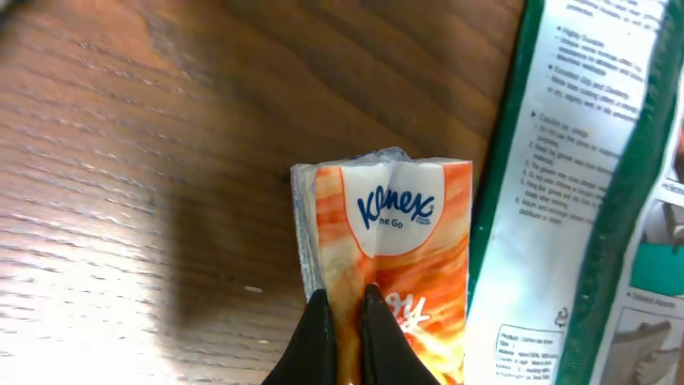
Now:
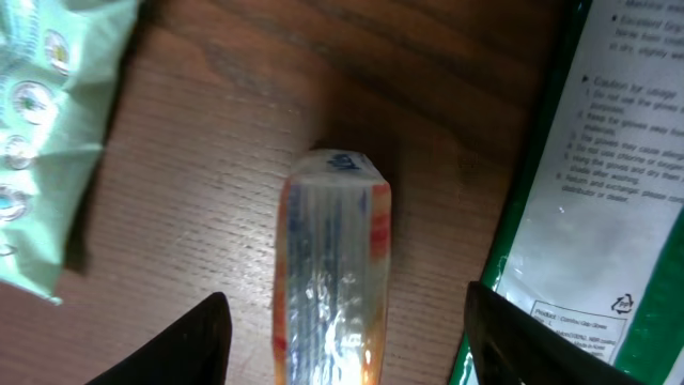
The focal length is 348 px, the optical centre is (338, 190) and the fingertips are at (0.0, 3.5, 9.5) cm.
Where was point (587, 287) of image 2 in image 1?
[537, 304]
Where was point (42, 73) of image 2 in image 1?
out of view
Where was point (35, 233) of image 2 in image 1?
out of view
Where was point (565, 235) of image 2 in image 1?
[521, 256]
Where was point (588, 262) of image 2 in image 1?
[538, 281]
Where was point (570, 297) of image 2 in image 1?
[527, 316]
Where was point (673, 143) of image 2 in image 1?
[587, 174]
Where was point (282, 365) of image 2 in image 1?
out of view
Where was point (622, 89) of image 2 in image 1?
[557, 126]
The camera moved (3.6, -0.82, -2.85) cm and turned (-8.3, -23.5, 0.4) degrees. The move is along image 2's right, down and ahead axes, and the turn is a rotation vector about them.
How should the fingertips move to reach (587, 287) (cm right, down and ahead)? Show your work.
Same point in image 1: (537, 304)
Lens distortion: small
With the camera's turn undone = (537, 304) rotated by (8.3, 23.5, -0.4) degrees = (786, 284)
Shift in x = 786 - 587 = 199 px
Pixels from centre = 786 - 338 = 448 px
Depth = (focal length * move right - pixels from centre * move ahead) / shift = (348 * 3.6 - 448 * (-2.85)) / 199 = (1252.8 - (-1276.8)) / 199 = 2529.6 / 199 = 12.7 cm
Right of the camera = (x - centre x) * depth / focal length = (587 - 338) * 12.7 / 348 = 9.1 cm
Down from the camera = (y - centre y) * depth / focal length = (287 - 190) * 12.7 / 348 = 3.5 cm
Offset = (right, down, depth) - fingertips = (9.1, 3.5, 12.7) - (0.0, 3.5, 9.5) = (9.1, 0.0, 3.2) cm
Would closing now pinch that exact spot? no
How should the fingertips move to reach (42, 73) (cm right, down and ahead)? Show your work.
Same point in image 1: out of view, so can't triangulate
Estimated depth ~ 10.2 cm
Right of the camera = (x - centre x) * depth / focal length = (42 - 338) * 10.2 / 348 = -8.7 cm
Down from the camera = (y - centre y) * depth / focal length = (73 - 190) * 10.2 / 348 = -3.4 cm
Offset = (right, down, depth) - fingertips = (-8.7, -3.4, 10.2) - (0.0, 3.5, 9.5) = (-8.7, -6.9, 0.7) cm
Would closing now pinch that exact spot? no
